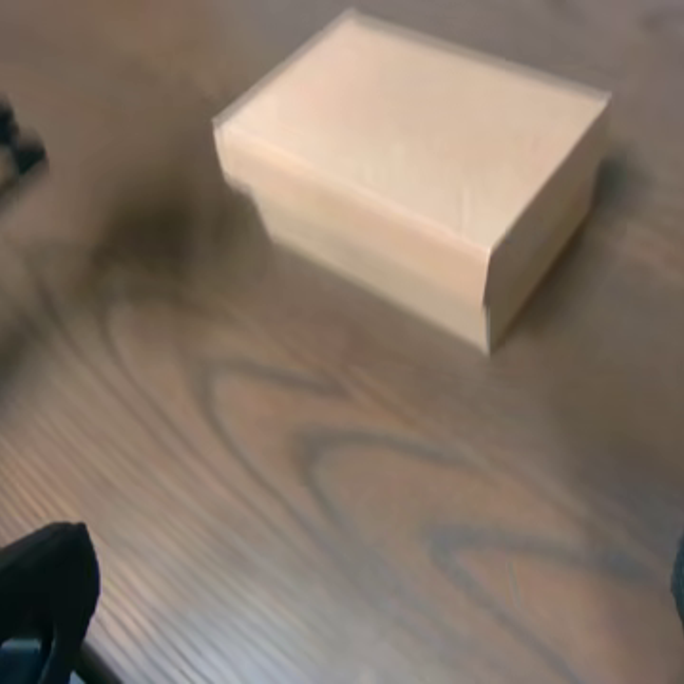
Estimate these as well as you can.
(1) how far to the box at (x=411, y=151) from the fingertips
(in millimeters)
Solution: It's 285 mm.
